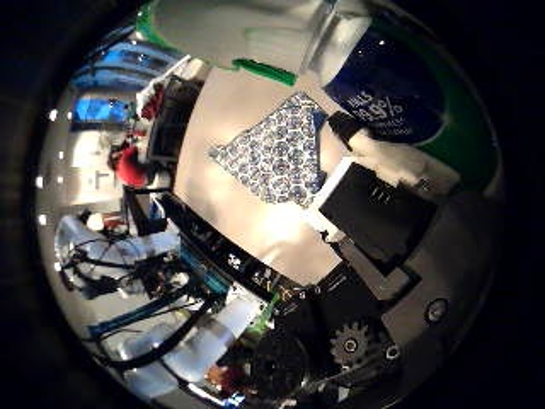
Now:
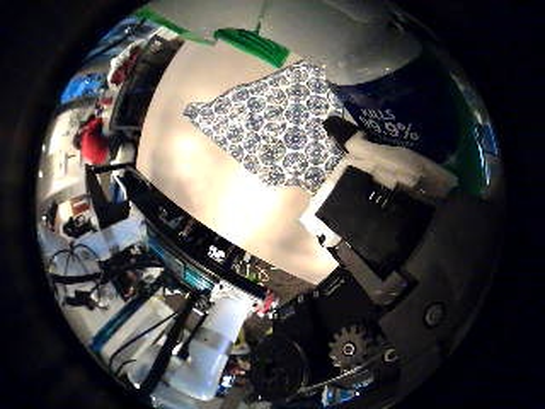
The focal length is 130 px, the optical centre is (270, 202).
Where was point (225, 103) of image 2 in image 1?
[235, 145]
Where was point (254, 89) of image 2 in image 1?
[254, 133]
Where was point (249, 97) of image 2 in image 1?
[250, 140]
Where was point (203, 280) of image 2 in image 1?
[221, 283]
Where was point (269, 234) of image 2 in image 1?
[274, 243]
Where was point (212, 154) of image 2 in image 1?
[230, 182]
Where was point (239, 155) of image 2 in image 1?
[247, 182]
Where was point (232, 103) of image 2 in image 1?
[239, 145]
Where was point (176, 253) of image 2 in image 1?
[202, 259]
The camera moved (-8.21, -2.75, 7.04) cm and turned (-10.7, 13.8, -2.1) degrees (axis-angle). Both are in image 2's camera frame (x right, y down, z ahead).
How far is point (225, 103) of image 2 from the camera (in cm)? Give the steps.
Match in image 1: (235, 145)
Lens distortion: too large to triangulate
Estimated depth ~ 21.9 cm
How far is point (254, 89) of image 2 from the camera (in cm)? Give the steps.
Match in image 1: (254, 133)
Lens distortion: too large to triangulate
Estimated depth ~ 21.6 cm
